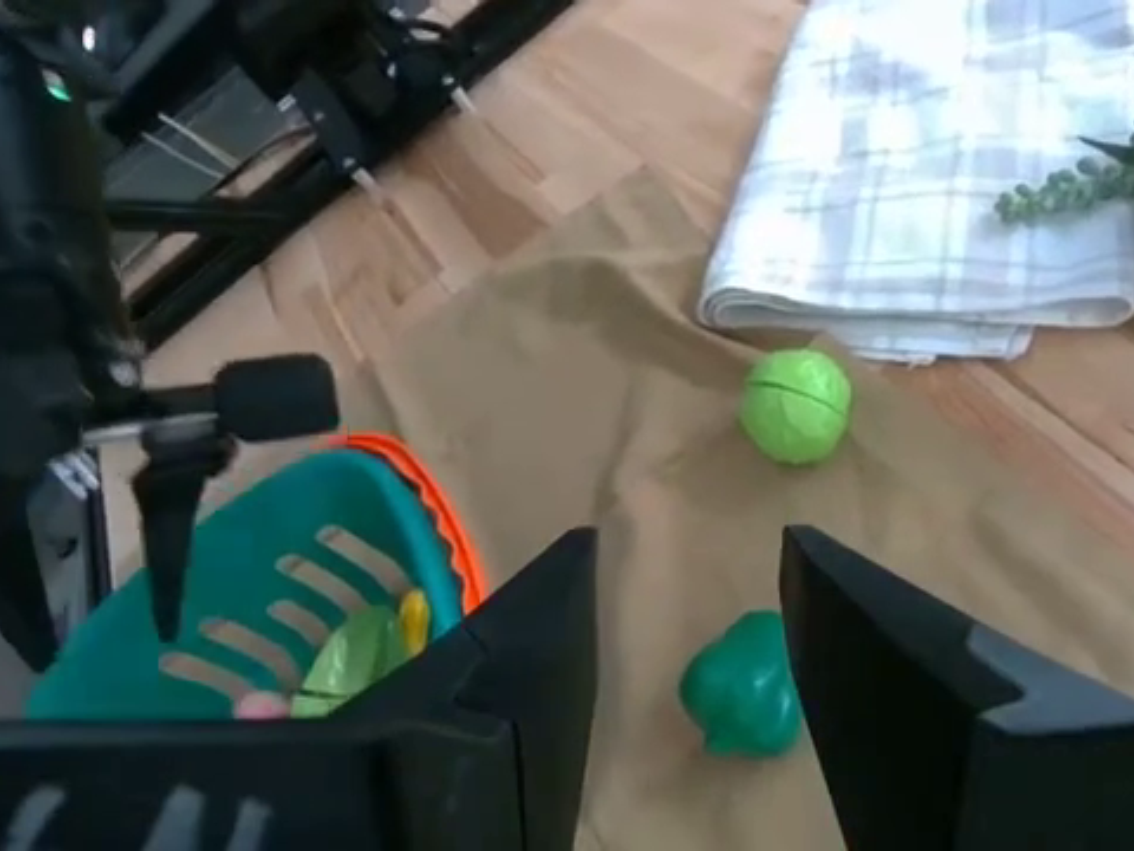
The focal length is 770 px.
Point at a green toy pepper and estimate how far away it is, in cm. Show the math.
Location: (740, 700)
Edge pixels: (726, 631), (750, 754)
Apparent span = √((750 − 726)² + (754 − 631)²) = 125 px
Physical span ≈ 4.5 cm
Depth = focal length × physical span ÷ apparent span = 770 × 4.5 ÷ 125 = 27.7 cm
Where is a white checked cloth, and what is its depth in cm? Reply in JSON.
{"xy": [939, 93], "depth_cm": 41.0}
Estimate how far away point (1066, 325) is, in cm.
33.5
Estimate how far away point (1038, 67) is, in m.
0.392
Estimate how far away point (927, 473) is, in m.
0.335
